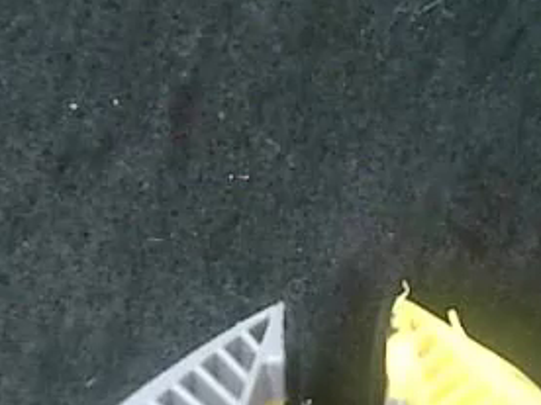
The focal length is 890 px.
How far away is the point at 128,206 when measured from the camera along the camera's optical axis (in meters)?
0.150

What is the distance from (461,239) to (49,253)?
6.7cm

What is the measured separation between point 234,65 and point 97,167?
0.028m

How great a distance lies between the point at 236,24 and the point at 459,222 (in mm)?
49

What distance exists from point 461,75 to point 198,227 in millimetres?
50

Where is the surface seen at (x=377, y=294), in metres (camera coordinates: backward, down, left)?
(-0.143, 0.015, -0.017)

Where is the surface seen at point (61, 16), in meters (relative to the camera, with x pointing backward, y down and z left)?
(-0.154, -0.031, 0.034)

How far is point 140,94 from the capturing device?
0.151 m

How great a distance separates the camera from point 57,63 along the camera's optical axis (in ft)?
0.504

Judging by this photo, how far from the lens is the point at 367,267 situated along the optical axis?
0.144 meters

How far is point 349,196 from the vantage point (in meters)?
0.145

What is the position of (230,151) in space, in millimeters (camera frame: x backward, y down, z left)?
(-149, -8, 7)

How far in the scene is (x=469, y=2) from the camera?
0.475ft

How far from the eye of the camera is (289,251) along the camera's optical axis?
0.146 metres

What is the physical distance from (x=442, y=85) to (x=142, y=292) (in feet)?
0.195

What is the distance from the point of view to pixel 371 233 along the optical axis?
14.4 centimetres

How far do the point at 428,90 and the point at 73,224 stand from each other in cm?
6.2

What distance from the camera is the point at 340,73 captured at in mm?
147
